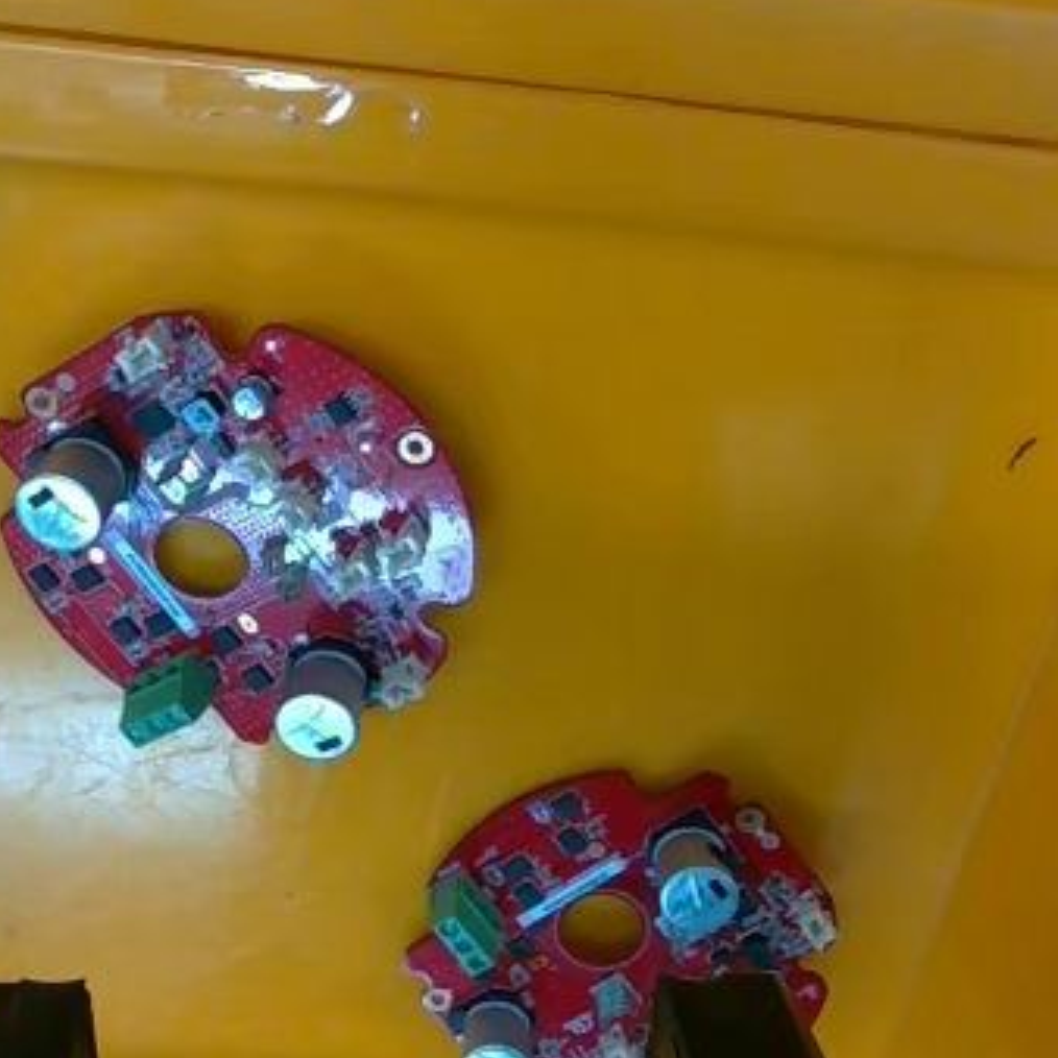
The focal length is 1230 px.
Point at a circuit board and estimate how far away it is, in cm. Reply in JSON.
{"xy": [502, 909], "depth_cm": 27.3}
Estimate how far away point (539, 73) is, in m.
0.148
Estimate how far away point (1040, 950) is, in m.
0.245
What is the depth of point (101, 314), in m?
0.225
